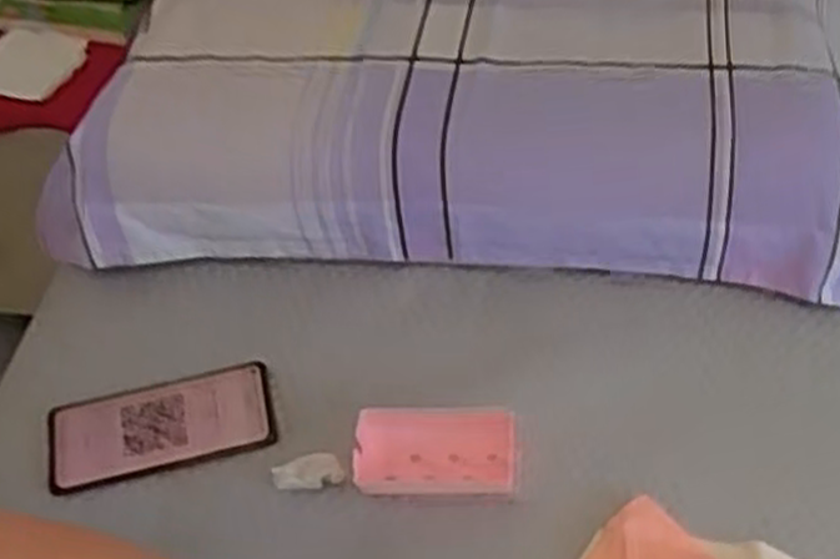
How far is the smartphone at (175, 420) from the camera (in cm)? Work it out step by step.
Edge pixels: (48, 457), (273, 403)
Real size across the line of sight ~ 16.6 cm
Apparent size = sqrt((273 - 48)**2 + (457 - 403)**2) = 231 px
Focal length ~ 970 px
Depth = focal length * real size / apparent size = 970 * 16.6 / 231 = 69.7 cm
